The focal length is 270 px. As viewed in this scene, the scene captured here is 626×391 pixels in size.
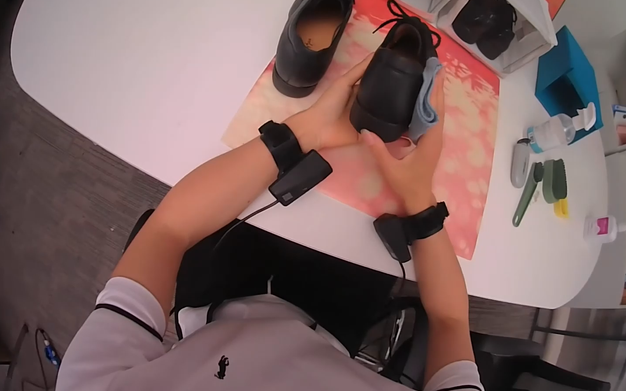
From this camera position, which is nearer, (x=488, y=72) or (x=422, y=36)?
(x=422, y=36)

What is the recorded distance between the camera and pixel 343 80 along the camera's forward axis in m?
0.303

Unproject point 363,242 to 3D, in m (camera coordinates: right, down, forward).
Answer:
(0.068, 0.065, 0.362)

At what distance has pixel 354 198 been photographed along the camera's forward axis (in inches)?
14.61

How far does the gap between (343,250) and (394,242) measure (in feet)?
0.227

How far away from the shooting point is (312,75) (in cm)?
32.9

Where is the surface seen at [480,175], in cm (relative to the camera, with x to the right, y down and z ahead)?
(30.3, -3.1, 42.1)

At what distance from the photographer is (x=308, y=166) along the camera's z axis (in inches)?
11.81

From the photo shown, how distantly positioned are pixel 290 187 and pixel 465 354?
1.104ft

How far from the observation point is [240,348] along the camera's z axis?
25.9cm

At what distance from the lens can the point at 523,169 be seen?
0.432 metres

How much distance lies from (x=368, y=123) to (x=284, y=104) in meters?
0.141

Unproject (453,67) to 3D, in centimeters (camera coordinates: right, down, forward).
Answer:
(28.3, -26.0, 44.9)

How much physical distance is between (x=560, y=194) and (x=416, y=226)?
45.8 centimetres

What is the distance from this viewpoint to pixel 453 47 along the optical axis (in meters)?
0.452

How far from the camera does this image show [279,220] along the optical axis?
1.137 feet

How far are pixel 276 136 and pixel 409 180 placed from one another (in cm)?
16.6

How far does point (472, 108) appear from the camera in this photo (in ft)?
1.440

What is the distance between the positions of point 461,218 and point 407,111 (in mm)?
245
